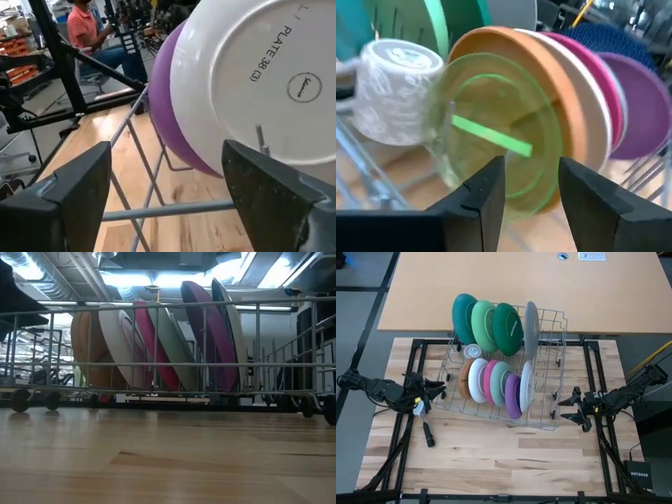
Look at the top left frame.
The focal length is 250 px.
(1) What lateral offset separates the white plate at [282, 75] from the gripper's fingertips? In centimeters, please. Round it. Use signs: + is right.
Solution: 9
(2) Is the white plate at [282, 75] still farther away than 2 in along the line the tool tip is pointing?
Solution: yes
